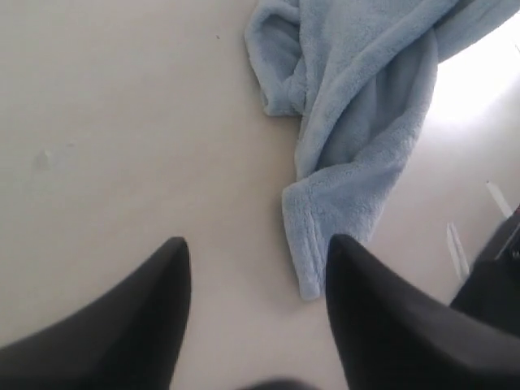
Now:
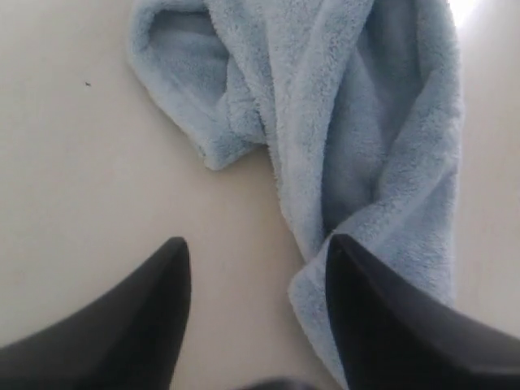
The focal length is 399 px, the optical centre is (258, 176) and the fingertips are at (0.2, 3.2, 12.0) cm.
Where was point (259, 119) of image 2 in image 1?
[305, 97]
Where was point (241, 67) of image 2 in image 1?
[307, 64]
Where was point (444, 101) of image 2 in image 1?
[408, 124]
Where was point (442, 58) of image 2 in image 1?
[418, 103]
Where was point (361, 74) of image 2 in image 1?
[372, 93]
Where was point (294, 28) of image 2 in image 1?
[346, 54]
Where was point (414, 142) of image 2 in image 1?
[384, 141]
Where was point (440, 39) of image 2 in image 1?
[422, 93]
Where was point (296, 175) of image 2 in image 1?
[313, 133]
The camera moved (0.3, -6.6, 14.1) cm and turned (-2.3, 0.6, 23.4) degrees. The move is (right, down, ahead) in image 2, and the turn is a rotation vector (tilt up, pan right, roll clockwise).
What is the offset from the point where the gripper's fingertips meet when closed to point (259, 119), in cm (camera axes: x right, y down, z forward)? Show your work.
In image 1: (305, 97)
Lens distortion: small
With the camera's turn undone = (305, 97) rotated by (2.3, -0.6, -23.4) degrees = (263, 69)
Disparity in y = 69 − 119 = -50 px
Pixels from centre = 69 − 176 = -107 px
Depth = (focal length × move down − pixels from centre × move ahead) / disparity = (399 × (-6.6) − (-107) × 14.1) / (-50) = (-2633.4 − (-1508.7)) / (-50) = -1124.7 / (-50) = 22.5 cm
Right of the camera = (x − centre x) × depth / focal length = (259 − 258) × 22.5 / 399 = 0.1 cm
Down from the camera = (y − centre y) × depth / focal length = (119 − 176) × 22.5 / 399 = -3.2 cm
Offset = (right, down, depth) − fingertips = (0.1, -3.2, 22.5) − (0.2, 3.2, 12.0) = (-0.1, -6.4, 10.5) cm
Between the fingers? no
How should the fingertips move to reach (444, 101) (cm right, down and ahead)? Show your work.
In image 1: (408, 124)
Lens distortion: small
With the camera's turn undone = (408, 124) rotated by (2.3, -0.6, -23.4) degrees = (368, 53)
Disparity in x = 368 − 444 = -76 px
Pixels from centre = 368 − 258 = 110 px
Depth = (focal length × move right − pixels from centre × move ahead) / disparity = (399 × 0.3 − 110 × 14.1) / (-76) = (119.7 − 1551) / (-76) = -1431.3 / (-76) = 18.8 cm
Right of the camera = (x − centre x) × depth / focal length = (444 − 258) × 18.8 / 399 = 8.8 cm
Down from the camera = (y − centre y) × depth / focal length = (101 − 176) × 18.8 / 399 = -3.5 cm
Offset = (right, down, depth) − fingertips = (8.8, -3.5, 18.8) − (0.2, 3.2, 12.0) = (8.6, -6.7, 6.8) cm
Between the fingers? no
